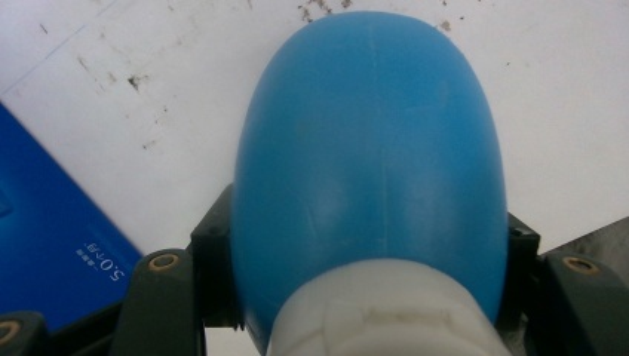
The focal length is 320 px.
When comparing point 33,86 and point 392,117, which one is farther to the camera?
point 33,86

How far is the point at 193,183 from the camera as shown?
22.9 centimetres

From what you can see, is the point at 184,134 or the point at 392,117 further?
the point at 184,134

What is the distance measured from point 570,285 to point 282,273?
0.186 feet

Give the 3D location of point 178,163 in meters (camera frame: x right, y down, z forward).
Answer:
(-0.095, -0.010, 0.224)

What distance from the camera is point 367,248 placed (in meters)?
0.064

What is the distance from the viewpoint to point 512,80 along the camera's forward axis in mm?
199

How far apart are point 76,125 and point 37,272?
95 mm

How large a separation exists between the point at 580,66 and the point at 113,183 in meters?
0.318

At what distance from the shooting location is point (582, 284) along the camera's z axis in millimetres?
63

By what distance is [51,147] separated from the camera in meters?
0.221

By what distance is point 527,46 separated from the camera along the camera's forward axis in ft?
0.630

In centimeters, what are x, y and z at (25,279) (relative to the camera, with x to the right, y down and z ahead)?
(-15.8, 5.5, 17.5)

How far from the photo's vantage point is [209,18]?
0.625 ft

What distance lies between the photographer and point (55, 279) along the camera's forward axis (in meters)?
0.188

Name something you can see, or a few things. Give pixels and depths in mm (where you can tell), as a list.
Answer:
- box [51,245]: 194 mm
- white cap [383,313]

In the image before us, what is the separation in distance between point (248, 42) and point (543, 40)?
177mm

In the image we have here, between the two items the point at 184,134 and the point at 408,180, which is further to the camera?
the point at 184,134
